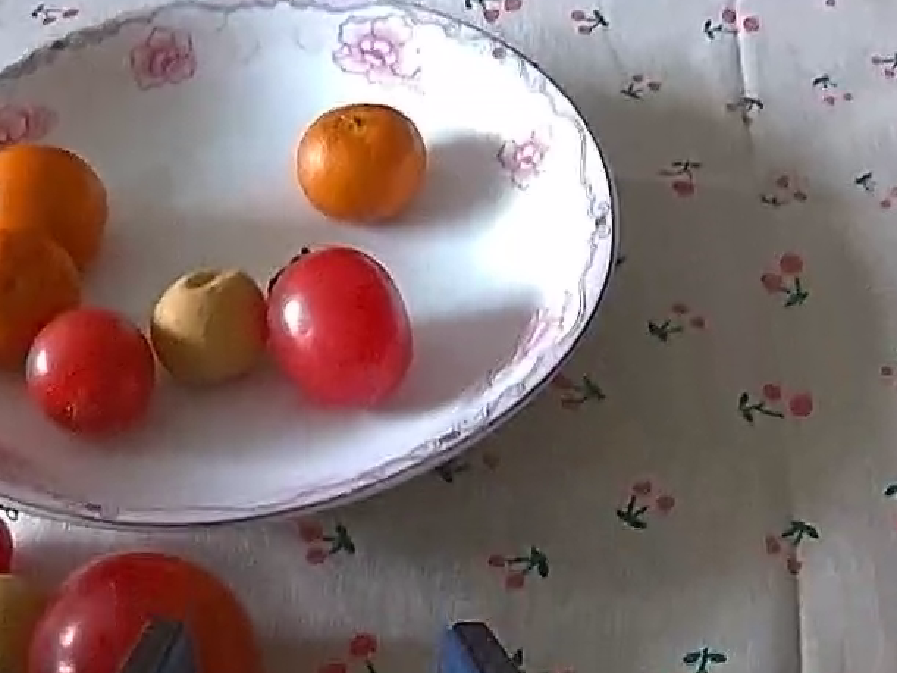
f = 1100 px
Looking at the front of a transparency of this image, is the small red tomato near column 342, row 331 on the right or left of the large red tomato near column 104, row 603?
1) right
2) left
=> 1
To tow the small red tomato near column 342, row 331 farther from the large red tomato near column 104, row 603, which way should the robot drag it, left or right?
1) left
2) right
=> 2
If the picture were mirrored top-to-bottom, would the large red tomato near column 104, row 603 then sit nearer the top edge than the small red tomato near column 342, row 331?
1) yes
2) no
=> 1
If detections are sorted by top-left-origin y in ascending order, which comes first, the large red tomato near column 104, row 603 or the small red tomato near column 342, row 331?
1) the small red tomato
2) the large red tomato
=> 1
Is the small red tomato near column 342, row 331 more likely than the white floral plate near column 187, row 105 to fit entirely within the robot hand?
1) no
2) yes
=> 2
